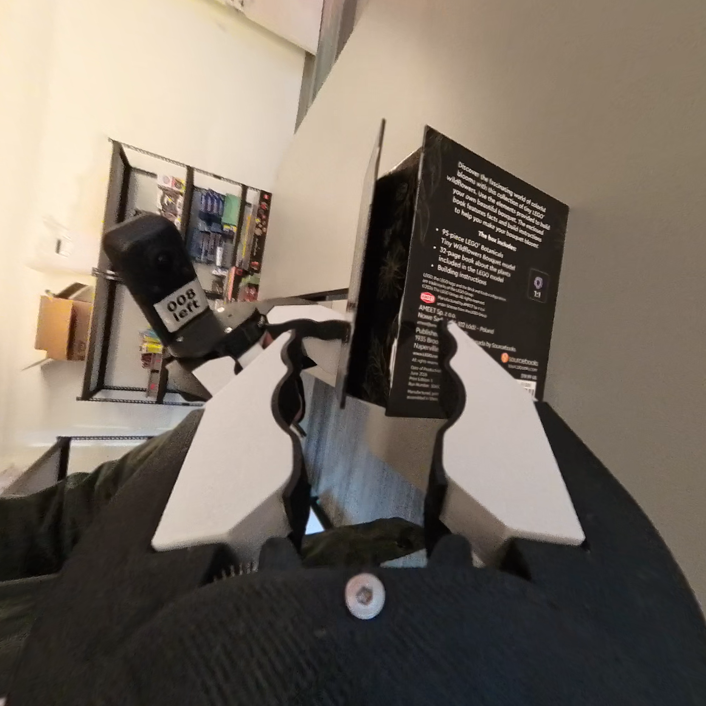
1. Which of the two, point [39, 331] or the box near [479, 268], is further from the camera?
Point [39, 331].
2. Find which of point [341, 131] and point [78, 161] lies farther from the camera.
Point [78, 161].
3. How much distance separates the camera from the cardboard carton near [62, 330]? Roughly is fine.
Approximately 330 cm.
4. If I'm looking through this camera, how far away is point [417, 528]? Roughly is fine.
Approximately 36 cm.
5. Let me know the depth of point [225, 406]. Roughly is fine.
Approximately 9 cm.
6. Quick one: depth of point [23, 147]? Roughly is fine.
Approximately 349 cm.
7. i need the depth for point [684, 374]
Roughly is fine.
Approximately 14 cm.
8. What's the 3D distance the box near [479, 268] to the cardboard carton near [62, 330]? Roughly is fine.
Approximately 415 cm.
